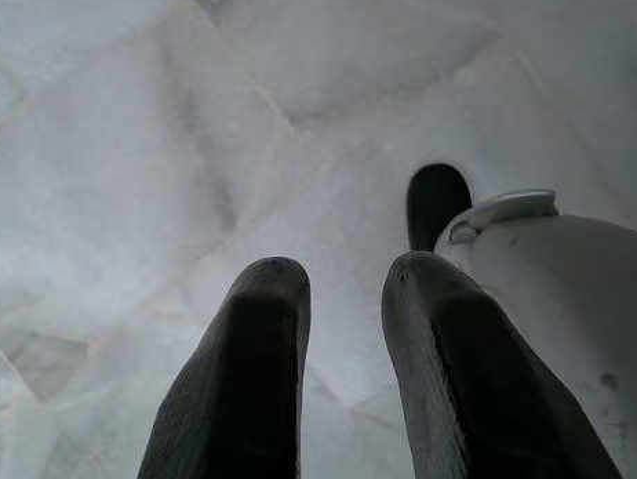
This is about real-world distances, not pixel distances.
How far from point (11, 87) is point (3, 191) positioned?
12.8 centimetres

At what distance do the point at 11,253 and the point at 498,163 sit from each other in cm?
59.8

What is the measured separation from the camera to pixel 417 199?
0.63m

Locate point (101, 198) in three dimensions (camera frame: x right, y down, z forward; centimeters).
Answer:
(-26.5, -5.1, 67.4)

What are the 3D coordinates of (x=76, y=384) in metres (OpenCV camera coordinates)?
(-0.306, 0.183, 0.698)

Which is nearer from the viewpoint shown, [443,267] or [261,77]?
[443,267]

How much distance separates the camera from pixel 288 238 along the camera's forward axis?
0.66 metres

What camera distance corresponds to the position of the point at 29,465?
0.71 meters

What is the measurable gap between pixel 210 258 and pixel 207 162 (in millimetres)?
115

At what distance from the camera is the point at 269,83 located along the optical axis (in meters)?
0.65

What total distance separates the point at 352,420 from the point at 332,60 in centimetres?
42.2

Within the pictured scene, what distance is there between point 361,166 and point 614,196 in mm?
280

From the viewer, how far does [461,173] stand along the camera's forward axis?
0.63 m

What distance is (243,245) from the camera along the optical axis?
0.66 m

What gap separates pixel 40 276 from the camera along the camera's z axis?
2.264ft

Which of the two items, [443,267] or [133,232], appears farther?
[133,232]

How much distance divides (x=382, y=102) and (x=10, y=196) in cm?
47.1

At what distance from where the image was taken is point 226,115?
0.65 m

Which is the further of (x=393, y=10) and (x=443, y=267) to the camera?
(x=393, y=10)

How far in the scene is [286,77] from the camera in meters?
0.64

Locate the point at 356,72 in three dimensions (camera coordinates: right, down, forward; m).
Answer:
(0.042, -0.190, 0.636)
